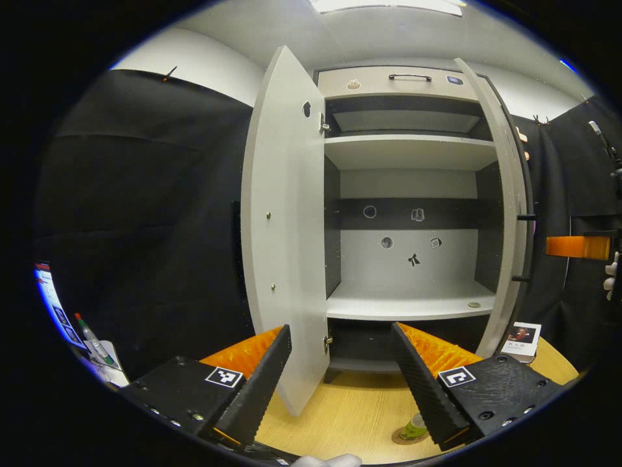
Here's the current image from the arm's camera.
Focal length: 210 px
(1) Depth of the spot at 321,211 from the viewer? Answer in inches.
Solution: 16.5 inches
(2) Roughly how far is the spot at 321,211 from the spot at 273,115 in the actual scene? Answer in inches.
Solution: 9.4 inches
(3) Can you tell if the spot at 385,113 is more than 40 inches away from the camera?
Solution: No
(4) What's the depth of the spot at 417,346 in this frame? Answer in inches.
Solution: 3.9 inches
(5) Distance of the spot at 330,156 from the lens? Answer in inches.
Solution: 20.5 inches
